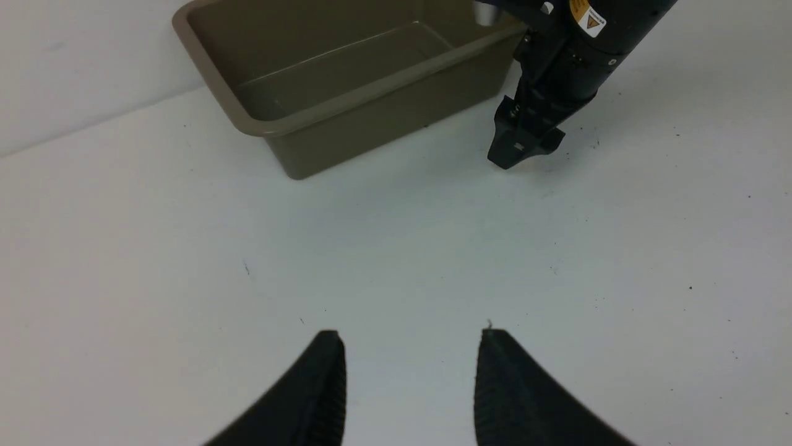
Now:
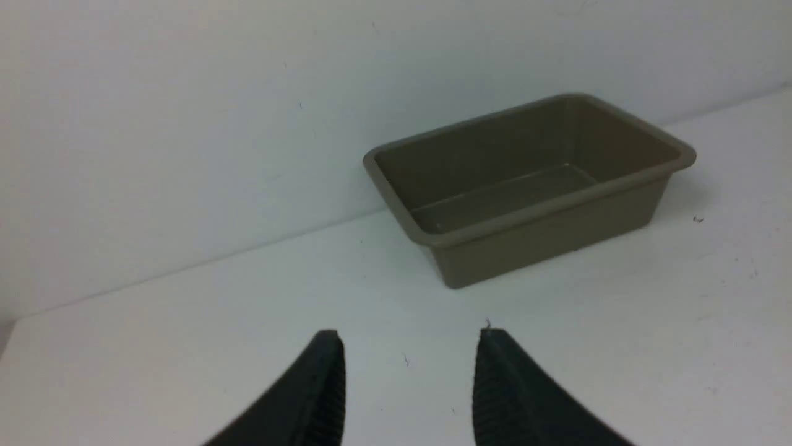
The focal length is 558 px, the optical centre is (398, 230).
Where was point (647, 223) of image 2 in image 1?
[497, 92]
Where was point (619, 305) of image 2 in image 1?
[470, 185]
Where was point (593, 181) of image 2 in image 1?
[443, 44]
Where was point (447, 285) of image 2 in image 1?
[289, 176]
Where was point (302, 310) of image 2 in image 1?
[115, 215]
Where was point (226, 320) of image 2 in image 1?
[17, 236]
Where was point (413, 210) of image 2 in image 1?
[245, 84]
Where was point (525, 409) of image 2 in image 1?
on the gripper
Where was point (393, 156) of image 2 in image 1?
[209, 17]
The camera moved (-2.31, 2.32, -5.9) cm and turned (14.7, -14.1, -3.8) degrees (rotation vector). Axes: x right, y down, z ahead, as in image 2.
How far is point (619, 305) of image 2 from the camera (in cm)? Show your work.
Match in image 1: (470, 185)
Lens distortion: small
Without the rotation = (470, 185) rotated by (-14.7, 14.1, 3.8) degrees = (618, 342)
Disparity in y = 342 − 305 = 37 px
Pixels from centre = 342 − 230 = 112 px
Depth = (focal length × move down − pixels from centre × move ahead) / disparity = (558 × 2.32 − 112 × (-5.9)) / 37 = (1294.56 − (-660.8)) / 37 = 1955.36 / 37 = 52.8 cm
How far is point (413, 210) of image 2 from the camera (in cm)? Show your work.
Match in image 1: (245, 84)
Lens distortion: small
Without the rotation = (245, 84) rotated by (-14.7, 14.1, 3.8) degrees = (394, 229)
Disparity in x = 394 − 413 = -19 px
Pixels from centre = 394 − 398 = -4 px
Depth = (focal length × move right − pixels from centre × move ahead) / disparity = (558 × (-2.31) − (-4) × (-5.9)) / (-19) = (-1288.98 − 23.6) / (-19) = -1312.58 / (-19) = 69.1 cm
